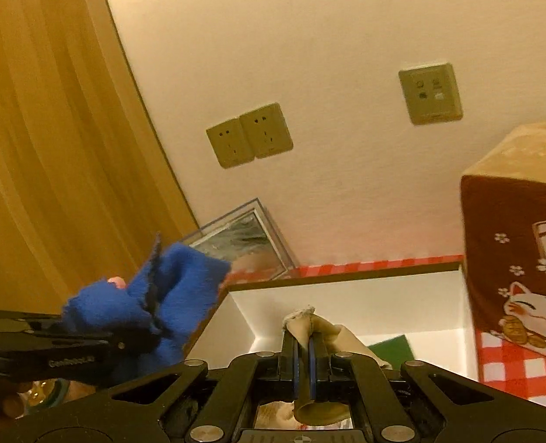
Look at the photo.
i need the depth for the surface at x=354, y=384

approximately 0.08 m

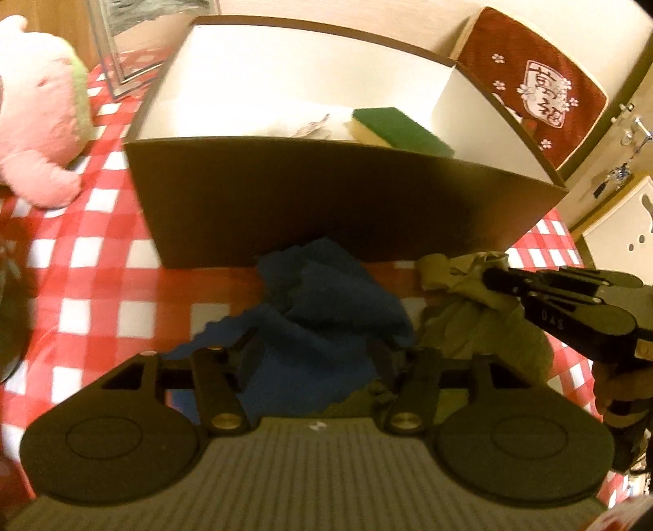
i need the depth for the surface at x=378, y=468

approximately 0.05 m

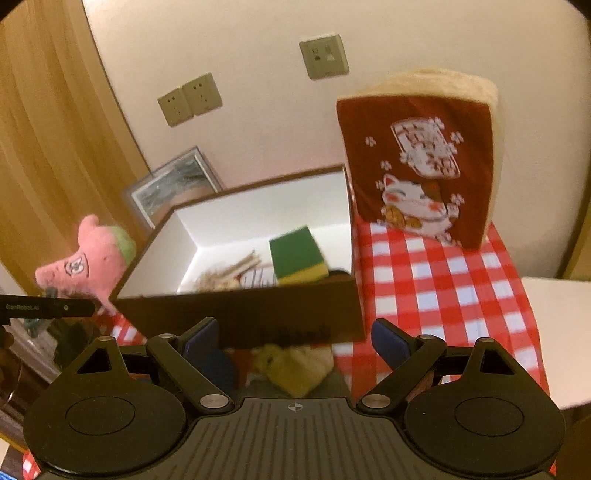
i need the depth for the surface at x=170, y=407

approximately 0.05 m

